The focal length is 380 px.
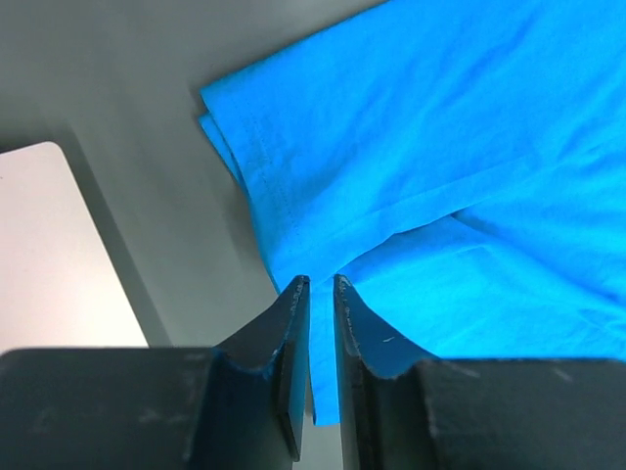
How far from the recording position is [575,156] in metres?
0.234

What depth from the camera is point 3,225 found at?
0.191m

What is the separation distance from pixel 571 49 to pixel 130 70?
241 millimetres

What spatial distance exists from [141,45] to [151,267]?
0.413 ft

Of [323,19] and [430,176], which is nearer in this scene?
[323,19]

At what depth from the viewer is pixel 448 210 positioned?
232mm

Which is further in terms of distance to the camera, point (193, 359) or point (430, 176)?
point (430, 176)

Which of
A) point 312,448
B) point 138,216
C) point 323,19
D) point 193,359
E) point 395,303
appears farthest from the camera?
point 312,448

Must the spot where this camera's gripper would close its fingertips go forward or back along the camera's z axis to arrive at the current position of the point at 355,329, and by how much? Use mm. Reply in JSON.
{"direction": "back", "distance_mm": 58}

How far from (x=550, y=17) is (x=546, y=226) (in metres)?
0.124

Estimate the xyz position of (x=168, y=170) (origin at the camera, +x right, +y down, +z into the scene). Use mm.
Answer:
(-85, -37, 218)

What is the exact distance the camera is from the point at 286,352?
0.077 m

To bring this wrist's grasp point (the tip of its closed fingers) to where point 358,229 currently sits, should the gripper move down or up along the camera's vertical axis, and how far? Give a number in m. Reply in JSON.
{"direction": "up", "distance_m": 0.023}

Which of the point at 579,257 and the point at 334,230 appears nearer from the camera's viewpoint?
the point at 334,230

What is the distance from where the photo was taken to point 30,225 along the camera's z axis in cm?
19.3

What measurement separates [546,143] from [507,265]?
0.268 feet

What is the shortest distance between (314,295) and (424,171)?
103mm

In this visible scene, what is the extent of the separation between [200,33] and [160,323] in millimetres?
177

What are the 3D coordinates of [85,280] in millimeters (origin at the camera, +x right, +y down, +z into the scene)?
(-126, 24, 205)

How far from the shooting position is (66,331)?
211mm

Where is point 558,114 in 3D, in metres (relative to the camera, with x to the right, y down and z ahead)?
(0.142, -0.072, 0.223)

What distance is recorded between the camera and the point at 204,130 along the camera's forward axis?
0.208m

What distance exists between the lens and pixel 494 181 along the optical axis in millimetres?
234

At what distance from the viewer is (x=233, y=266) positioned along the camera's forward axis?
0.242 m

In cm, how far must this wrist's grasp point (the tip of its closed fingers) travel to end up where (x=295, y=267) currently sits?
7.5

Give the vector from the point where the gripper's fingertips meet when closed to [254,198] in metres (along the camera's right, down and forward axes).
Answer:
(-0.036, -0.040, 0.065)

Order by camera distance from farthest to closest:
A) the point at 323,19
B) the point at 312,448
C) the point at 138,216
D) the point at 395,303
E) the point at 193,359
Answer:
the point at 312,448
the point at 395,303
the point at 138,216
the point at 323,19
the point at 193,359
